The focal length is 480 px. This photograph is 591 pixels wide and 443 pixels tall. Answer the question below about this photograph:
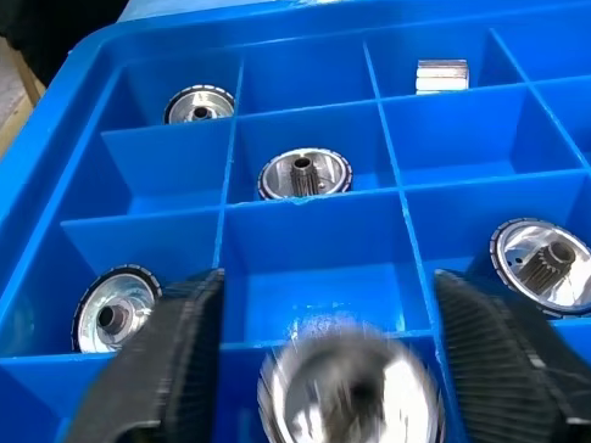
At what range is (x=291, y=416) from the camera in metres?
0.089

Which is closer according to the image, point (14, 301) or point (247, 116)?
point (14, 301)

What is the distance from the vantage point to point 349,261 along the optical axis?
0.533 feet

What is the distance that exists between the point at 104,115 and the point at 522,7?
0.171 meters

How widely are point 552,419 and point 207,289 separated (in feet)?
0.196

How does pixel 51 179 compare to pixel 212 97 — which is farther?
pixel 212 97

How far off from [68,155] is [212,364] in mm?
109

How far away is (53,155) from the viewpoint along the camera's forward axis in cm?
15.2

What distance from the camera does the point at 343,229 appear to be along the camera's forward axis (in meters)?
0.153

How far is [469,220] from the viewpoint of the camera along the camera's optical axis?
0.151 metres

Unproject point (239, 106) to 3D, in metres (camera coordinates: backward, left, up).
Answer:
(-0.189, 0.022, 0.045)

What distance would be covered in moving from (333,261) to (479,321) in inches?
3.18

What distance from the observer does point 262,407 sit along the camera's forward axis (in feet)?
0.311

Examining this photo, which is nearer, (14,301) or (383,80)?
(14,301)

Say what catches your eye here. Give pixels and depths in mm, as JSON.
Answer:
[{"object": "blurred roller", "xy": [349, 419], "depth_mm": 88}]

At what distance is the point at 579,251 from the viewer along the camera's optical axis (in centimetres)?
13.4

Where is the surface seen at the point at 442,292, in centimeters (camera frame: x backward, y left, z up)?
(-10.2, -3.1, -1.5)

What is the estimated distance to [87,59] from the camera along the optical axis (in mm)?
191
